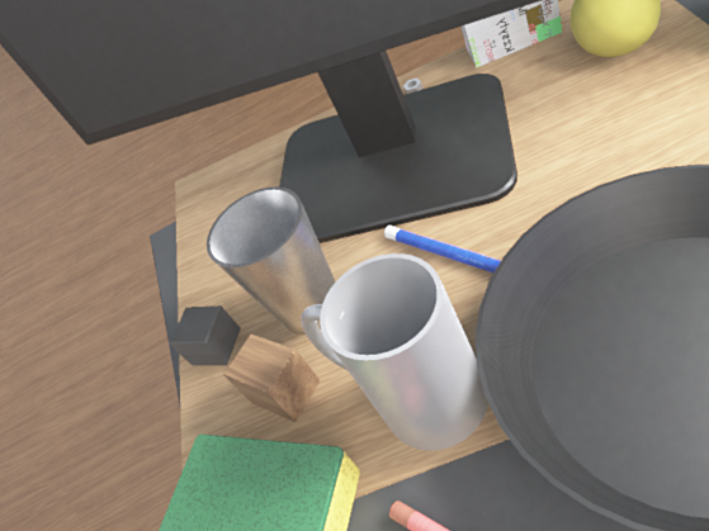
Q1. Does the gap between the lens and the sponge near x=260, y=502 exceed 30 centimetres?
A1. yes

Q2. How far are the point at x=202, y=292 and the block near x=273, y=377 from each other? Round it. Say it as you would aloud.
A2. eighteen centimetres

Q3. What's the distance to the pen near x=442, y=249 from the camera position? Round it. Say it as you would aloud.
A3. fifty-one centimetres

Q4. Depth-wise, which is further back, the point at x=155, y=148 or the point at x=230, y=303?
A4. the point at x=155, y=148

